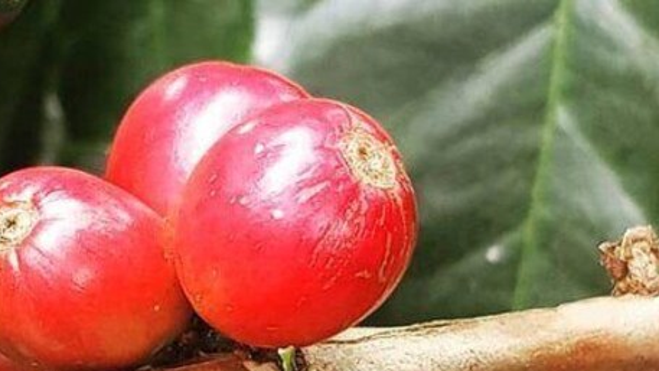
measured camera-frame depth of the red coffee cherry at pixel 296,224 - 4.8 inches
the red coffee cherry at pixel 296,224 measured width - 0.5 inches
